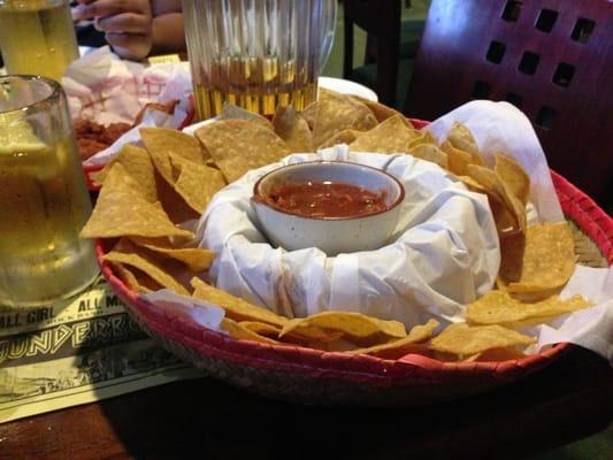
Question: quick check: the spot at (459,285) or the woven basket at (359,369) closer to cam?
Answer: the woven basket at (359,369)

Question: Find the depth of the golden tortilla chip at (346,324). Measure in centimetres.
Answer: approximately 60.9 cm

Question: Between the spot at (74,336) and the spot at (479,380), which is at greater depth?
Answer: the spot at (74,336)

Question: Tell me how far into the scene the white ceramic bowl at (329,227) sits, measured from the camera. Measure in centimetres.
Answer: approximately 67.2 cm

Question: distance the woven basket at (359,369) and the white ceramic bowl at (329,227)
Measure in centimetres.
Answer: approximately 13.3 cm

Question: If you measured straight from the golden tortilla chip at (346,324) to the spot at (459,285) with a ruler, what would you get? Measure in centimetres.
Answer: approximately 10.5 cm

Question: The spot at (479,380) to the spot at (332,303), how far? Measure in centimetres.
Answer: approximately 11.2 cm

